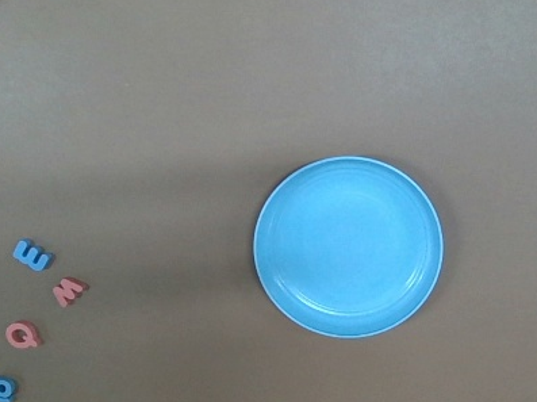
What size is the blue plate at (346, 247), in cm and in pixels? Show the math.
Actual size ≈ 20.0 cm
Edge pixels: (253, 247), (444, 247)
Size in pixels = 444 - 253 = 191 px
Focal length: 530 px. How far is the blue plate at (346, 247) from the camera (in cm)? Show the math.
Depth = focal length × actual size / size in pixels = 530 × 20.0 / 191 = 55.5 cm
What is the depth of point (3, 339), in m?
0.616
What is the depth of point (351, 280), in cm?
57.6
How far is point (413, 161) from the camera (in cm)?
54.4
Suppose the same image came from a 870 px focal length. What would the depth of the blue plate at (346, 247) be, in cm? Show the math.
Depth = focal length × actual size / size in pixels = 870 × 20.0 / 191 = 91.1 cm
